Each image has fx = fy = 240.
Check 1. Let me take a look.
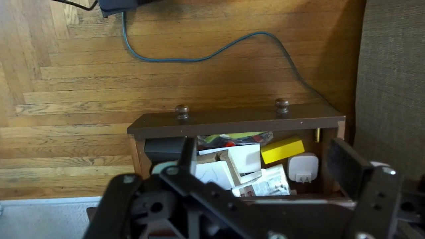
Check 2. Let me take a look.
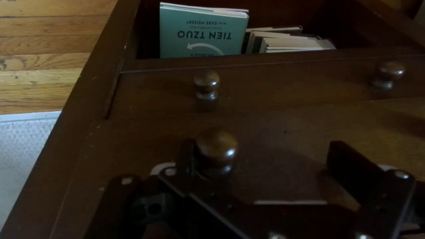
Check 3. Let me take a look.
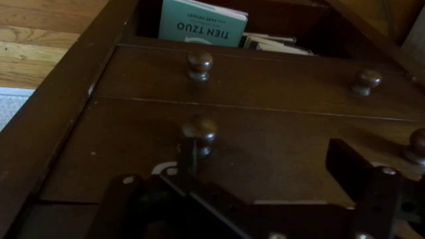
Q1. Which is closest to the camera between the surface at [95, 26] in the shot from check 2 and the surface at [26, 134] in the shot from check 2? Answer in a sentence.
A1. The surface at [95, 26] in the shot from check 2 sits closer.

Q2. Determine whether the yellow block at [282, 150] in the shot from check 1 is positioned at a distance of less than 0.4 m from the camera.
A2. No.

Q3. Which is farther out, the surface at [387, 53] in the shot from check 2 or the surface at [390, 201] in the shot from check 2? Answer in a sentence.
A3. The surface at [387, 53] in the shot from check 2 is the farther one.

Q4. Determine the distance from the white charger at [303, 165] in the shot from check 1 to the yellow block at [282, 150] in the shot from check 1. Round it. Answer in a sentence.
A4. They're about 0.06 m apart.

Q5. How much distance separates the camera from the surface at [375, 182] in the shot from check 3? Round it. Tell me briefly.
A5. 0.10 m.

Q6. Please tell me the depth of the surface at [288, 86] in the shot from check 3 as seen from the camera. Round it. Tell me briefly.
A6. Estimated at 0.27 m.

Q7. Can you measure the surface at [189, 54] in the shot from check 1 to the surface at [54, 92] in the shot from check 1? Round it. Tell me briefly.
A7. ~0.61 m

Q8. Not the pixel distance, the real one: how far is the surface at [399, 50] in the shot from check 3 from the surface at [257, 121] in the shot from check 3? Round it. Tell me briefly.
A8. About 0.31 m, straight-line.

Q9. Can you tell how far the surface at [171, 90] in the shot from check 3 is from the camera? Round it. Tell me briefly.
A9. Close to 0.23 m.

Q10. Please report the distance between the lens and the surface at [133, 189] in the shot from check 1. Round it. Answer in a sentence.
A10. The depth is 0.10 m.

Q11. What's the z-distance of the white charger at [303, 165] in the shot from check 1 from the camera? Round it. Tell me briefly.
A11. Estimated at 0.49 m.

